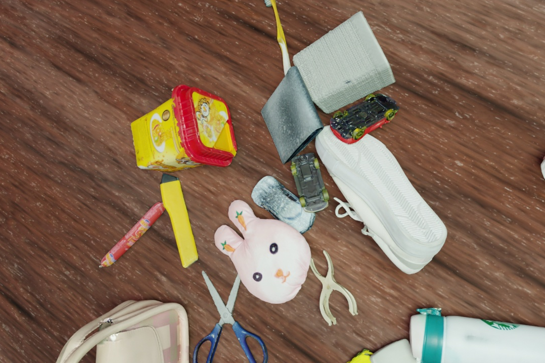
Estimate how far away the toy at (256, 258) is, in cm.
67.0
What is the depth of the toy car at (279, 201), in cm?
68.4
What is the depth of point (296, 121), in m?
0.66
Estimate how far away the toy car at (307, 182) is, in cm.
66.8
